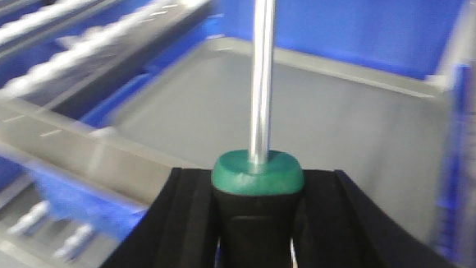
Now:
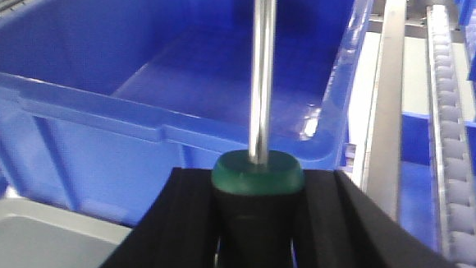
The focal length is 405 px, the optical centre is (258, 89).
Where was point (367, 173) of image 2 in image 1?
[473, 45]
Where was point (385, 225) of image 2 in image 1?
on the gripper
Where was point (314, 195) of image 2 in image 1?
on the gripper
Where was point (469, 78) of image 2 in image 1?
out of view
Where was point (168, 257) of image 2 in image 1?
on the gripper
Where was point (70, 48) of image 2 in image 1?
out of view
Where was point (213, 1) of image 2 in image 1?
out of view
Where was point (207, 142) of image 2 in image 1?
out of view
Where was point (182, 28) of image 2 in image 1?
out of view
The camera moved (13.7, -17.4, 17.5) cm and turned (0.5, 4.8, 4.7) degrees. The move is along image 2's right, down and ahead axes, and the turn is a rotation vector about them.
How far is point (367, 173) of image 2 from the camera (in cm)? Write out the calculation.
In image 1: (473, 45)
Lens distortion: small
Without the rotation = (473, 45) rotated by (-0.5, -4.8, -4.7) degrees = (427, 35)
Parallax in y = 35 − 173 = -138 px
Pixels from centre = 35 − 89 = -54 px
Depth = (focal length × move down − pixels from centre × move ahead) ÷ parallax = (405 × (-17.4) − (-54) × 17.5) ÷ (-138) = (-7047 − (-945)) ÷ (-138) = -6102 ÷ (-138) = 44.2 cm
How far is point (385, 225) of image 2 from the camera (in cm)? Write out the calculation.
In image 1: it moves with the camera, so can't triangulate
Depth ≈ 8.6 cm
